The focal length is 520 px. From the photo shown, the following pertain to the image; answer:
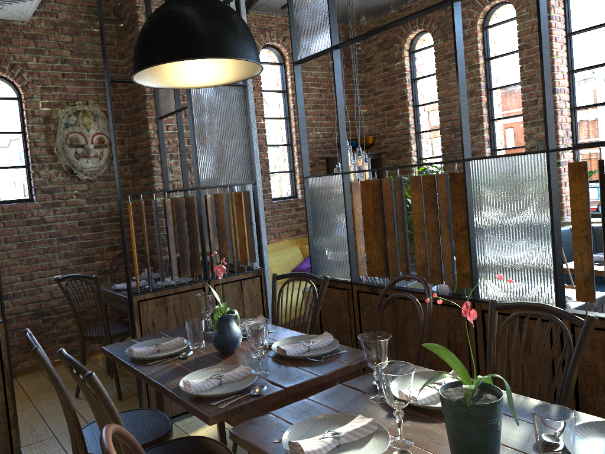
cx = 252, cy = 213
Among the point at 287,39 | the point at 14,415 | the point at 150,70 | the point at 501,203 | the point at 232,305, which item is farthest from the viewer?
the point at 287,39

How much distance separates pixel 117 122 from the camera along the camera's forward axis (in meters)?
4.84

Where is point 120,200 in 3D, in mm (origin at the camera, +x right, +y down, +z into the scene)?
(-772, -78, 3025)

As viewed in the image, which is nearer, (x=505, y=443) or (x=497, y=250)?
(x=505, y=443)

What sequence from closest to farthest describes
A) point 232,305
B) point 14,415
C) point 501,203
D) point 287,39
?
point 501,203 → point 14,415 → point 232,305 → point 287,39

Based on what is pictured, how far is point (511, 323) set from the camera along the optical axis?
208 centimetres

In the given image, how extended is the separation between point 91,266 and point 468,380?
401 centimetres

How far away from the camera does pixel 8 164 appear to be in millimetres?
4428

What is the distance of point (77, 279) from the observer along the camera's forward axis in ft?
11.6

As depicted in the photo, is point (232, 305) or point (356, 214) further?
point (232, 305)

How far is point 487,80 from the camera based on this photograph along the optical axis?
533 cm

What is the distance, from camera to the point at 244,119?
352 cm

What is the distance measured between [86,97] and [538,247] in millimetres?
3918

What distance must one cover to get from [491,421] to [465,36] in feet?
16.7

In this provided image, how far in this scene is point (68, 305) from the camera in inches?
180

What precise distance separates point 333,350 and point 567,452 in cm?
101

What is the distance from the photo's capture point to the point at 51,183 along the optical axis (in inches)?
177

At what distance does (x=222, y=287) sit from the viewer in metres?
3.40

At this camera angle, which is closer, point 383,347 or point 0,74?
point 383,347

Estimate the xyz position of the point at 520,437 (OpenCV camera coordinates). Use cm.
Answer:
(65, 54, 126)

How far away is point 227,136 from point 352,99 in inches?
138

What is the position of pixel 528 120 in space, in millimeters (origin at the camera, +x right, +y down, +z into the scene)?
(2606, -877, 4930)

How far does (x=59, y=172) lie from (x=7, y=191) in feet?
1.48
